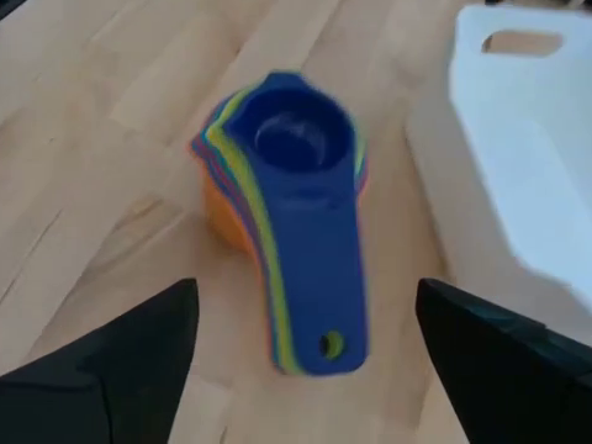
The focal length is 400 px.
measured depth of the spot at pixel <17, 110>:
229 mm
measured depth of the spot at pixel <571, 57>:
274 mm
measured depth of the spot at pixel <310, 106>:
190 mm
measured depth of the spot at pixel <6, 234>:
194 mm
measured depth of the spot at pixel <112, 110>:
245 mm
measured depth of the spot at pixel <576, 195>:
298 mm
